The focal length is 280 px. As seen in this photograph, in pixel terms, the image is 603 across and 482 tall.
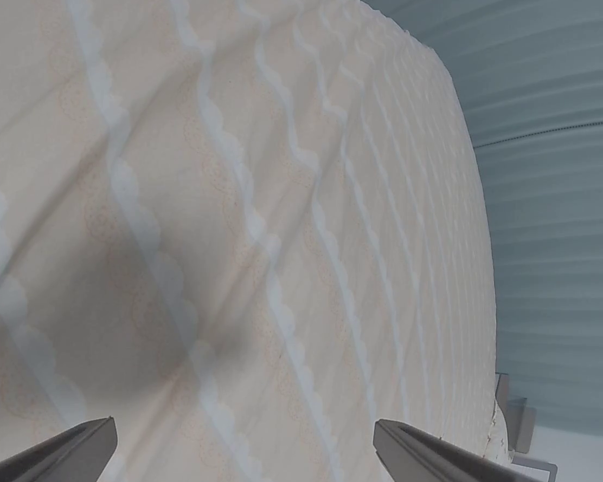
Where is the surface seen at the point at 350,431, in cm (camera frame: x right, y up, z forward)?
(5.8, -19.3, 25.2)

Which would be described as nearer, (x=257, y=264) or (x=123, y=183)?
(x=123, y=183)

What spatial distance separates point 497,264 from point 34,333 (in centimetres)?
169.6

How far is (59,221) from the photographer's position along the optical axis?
0.337ft

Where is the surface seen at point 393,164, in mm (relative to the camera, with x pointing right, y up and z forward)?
(124, 103, 379)

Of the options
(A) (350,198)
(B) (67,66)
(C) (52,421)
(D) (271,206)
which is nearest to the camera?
(C) (52,421)

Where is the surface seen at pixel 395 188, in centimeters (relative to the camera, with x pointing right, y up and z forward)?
(12.2, 7.0, 37.0)

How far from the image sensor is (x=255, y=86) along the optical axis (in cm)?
21.2

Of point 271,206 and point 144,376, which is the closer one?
point 144,376

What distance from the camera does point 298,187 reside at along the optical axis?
9.01 inches

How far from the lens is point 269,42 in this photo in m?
0.231

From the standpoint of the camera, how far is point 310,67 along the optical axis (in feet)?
0.884

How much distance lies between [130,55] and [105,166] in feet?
0.262

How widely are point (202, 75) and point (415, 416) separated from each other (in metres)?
0.501

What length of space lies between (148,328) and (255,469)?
0.458 feet

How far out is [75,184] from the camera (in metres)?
0.110

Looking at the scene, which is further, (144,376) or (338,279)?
(338,279)

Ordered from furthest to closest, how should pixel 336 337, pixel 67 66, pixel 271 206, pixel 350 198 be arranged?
pixel 350 198, pixel 336 337, pixel 271 206, pixel 67 66

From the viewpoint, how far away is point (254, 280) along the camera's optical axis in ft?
0.606

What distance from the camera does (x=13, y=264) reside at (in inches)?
3.29

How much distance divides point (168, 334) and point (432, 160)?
0.545 metres

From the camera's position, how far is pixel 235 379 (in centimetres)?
16.4

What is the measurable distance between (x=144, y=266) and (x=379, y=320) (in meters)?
0.251
